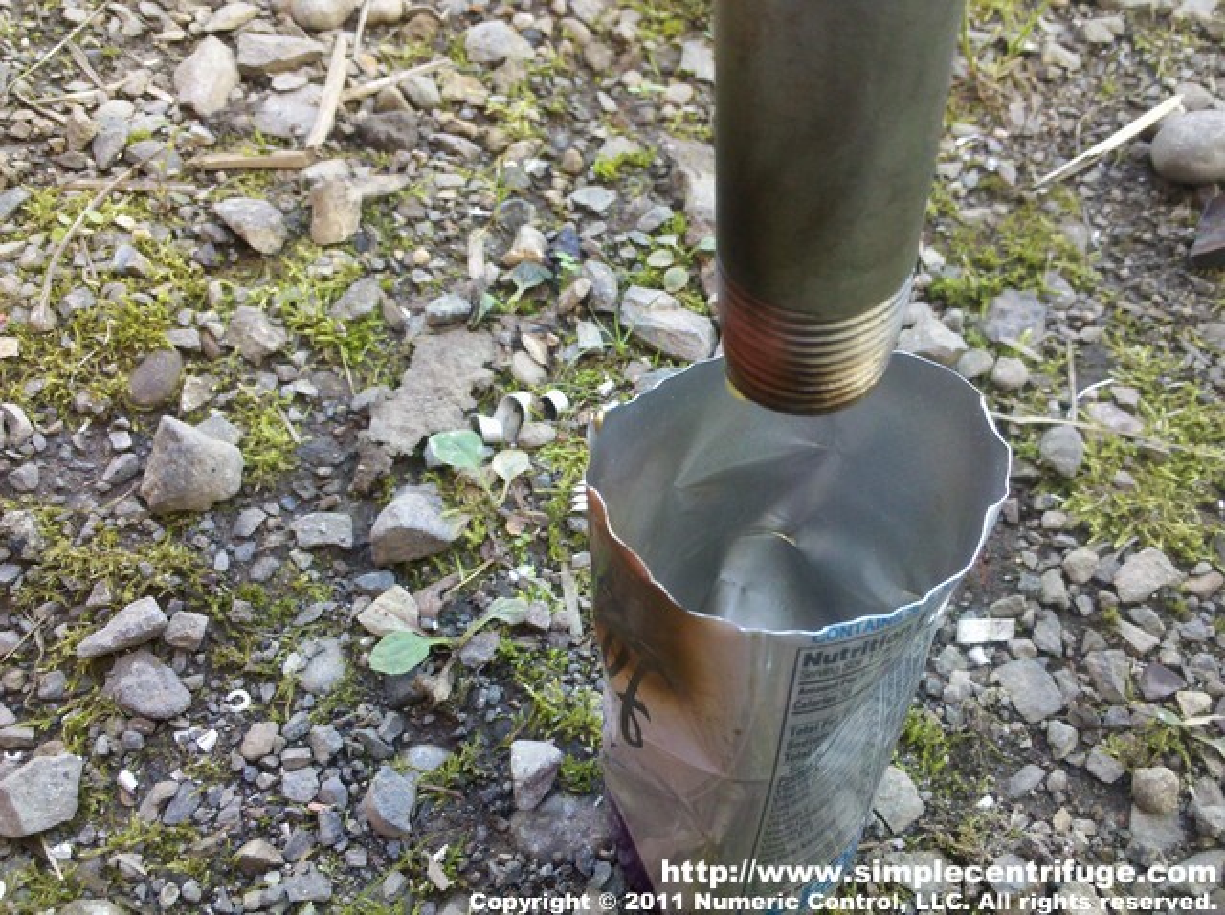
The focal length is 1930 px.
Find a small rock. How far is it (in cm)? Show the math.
Location: (190, 469)
Opposite edges: (146, 469), (242, 469)
Size in the image = 242 - 146 = 96 px
True size ≈ 2.0 cm
Depth = focal length * true size / size in the image = 1930 * 2.0 / 96 = 40.2 cm
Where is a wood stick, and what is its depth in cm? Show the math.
Location: (48, 278)
Opposite edges: (31, 328), (159, 152)
Size in the image = sqrt((159 - 31)^2 + (328 - 152)^2) = 218 px
True size ≈ 4.9 cm
Depth = focal length * true size / size in the image = 1930 * 4.9 / 218 = 43.4 cm
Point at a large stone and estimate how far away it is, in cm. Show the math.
Location: (433, 389)
Opposite edges: (383, 443), (485, 334)
Size in the image = sqrt((485 - 383)^2 + (443 - 334)^2) = 149 px
True size ≈ 3.3 cm
Depth = focal length * true size / size in the image = 1930 * 3.3 / 149 = 42.7 cm
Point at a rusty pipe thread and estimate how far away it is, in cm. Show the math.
Location: (806, 351)
Opposite edges: (724, 349), (889, 353)
Size in the image = sqrt((889 - 724)^2 + (353 - 349)^2) = 165 px
True size ≈ 2.4 cm
Depth = focal length * true size / size in the image = 1930 * 2.4 / 165 = 28.1 cm
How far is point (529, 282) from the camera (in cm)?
45.6
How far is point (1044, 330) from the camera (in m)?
0.468
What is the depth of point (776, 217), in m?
0.271
